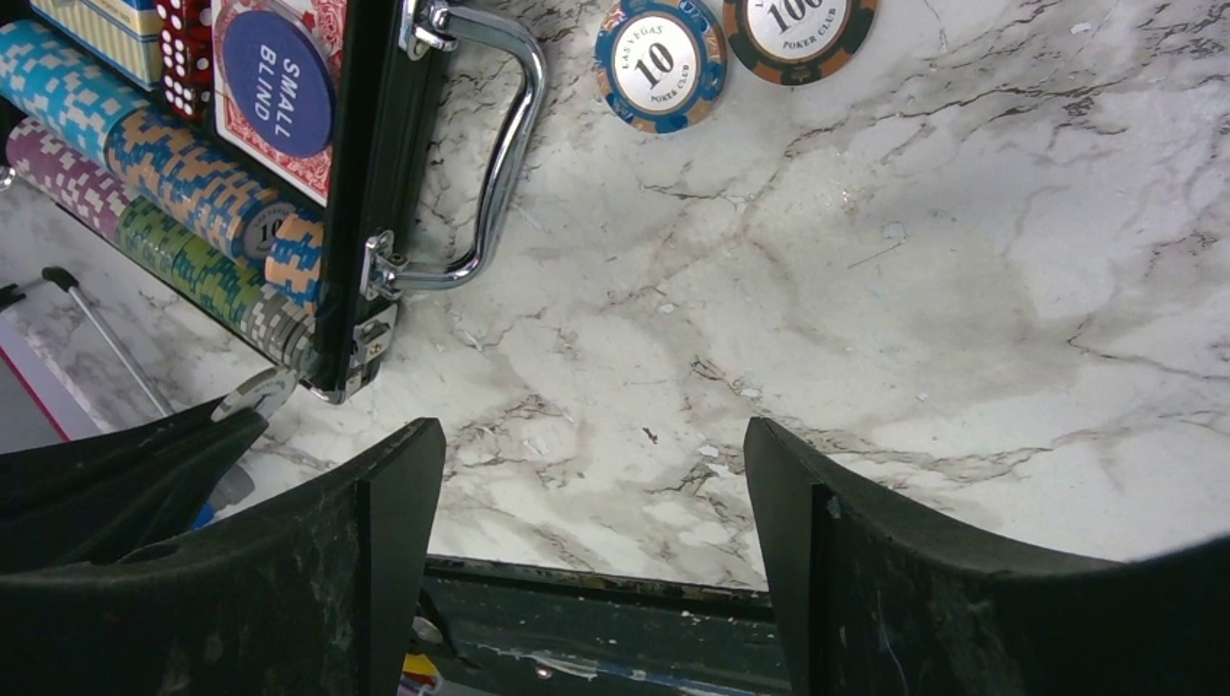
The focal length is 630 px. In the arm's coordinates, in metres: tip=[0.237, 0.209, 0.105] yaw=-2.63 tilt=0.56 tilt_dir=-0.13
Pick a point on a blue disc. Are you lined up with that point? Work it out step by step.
Blue disc: pixel (274, 68)
Spot straight below the gripper: (724, 279)
Gap right in the image ≈ -0.149 m
Gap up in the image ≈ 0.068 m
Image right, in the arm's axes = (cos(yaw), sin(yaw)) = (cos(-2.63), sin(-2.63)) = (-0.872, -0.490)
Image up, in the arm's axes = (-sin(yaw), cos(yaw)) = (0.490, -0.872)
Move = gap right × image right + gap up × image up = -0.149 × (-0.872, -0.490) + 0.068 × (0.490, -0.872) = (0.163, 0.014) m
Target = tip + move = (0.237, 0.209) + (0.163, 0.014) = (0.400, 0.223) m
Length of the move = √(0.163² + 0.014²) = 0.164 m
Lined up (within 0.02 m)? 0.164 ≥ 0.02, so no
